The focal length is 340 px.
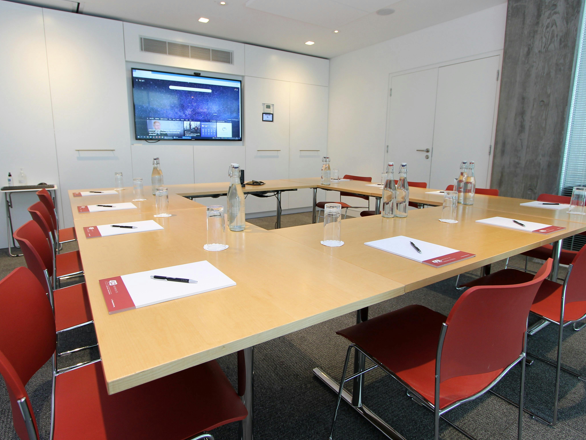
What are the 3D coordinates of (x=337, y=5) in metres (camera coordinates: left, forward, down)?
(-0.52, 4.01, -2.52)

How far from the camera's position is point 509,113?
4049 mm

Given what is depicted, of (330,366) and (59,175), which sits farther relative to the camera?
(59,175)

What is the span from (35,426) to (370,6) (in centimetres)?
466

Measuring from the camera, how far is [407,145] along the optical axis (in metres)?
5.38

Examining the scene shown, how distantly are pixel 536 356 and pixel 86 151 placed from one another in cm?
502

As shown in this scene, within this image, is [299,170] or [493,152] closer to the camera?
[493,152]

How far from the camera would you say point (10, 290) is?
0.95 metres

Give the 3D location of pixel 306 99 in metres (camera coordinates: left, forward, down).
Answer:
(-0.25, 6.35, -2.24)

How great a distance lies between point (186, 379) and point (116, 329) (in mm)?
404

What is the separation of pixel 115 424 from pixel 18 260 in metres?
3.77

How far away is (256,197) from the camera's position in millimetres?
5955

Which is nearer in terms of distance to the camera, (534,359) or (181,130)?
(534,359)

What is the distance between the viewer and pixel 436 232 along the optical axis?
1779mm

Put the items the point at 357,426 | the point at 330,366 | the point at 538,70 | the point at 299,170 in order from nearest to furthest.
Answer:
the point at 357,426, the point at 330,366, the point at 538,70, the point at 299,170

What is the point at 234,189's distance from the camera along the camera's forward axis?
5.65ft

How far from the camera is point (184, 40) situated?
16.1 ft

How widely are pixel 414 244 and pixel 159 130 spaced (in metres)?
4.49

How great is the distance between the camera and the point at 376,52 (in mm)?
5639

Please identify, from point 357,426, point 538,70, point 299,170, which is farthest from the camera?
point 299,170

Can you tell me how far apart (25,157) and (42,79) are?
958 mm

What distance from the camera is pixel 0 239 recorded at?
4.04 metres

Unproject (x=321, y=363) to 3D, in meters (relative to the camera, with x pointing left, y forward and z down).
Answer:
(-0.16, 2.03, 0.84)
